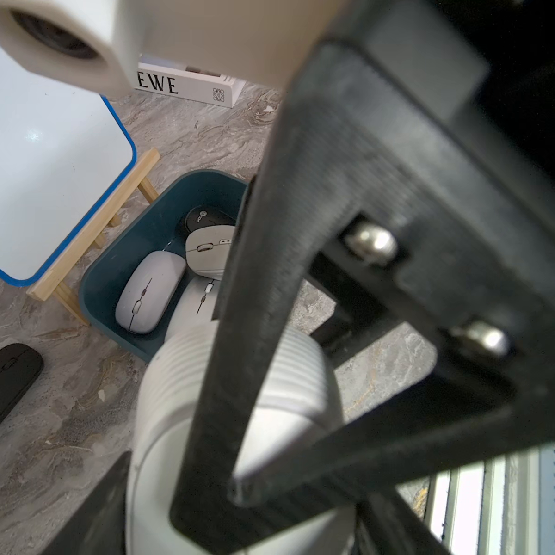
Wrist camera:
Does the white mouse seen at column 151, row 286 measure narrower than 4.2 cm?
No

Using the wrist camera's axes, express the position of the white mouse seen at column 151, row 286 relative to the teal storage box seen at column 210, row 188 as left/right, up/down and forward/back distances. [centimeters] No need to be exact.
Left 6 cm, down 13 cm and back 6 cm

